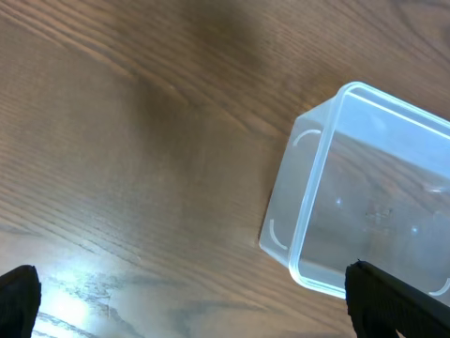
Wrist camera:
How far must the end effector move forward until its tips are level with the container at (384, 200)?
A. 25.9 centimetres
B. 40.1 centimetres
A
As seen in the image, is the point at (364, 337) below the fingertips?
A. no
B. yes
B
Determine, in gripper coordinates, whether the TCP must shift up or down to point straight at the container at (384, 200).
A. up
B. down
B
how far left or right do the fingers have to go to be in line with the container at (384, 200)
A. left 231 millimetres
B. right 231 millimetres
B
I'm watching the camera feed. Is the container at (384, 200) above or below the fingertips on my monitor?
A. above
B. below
A
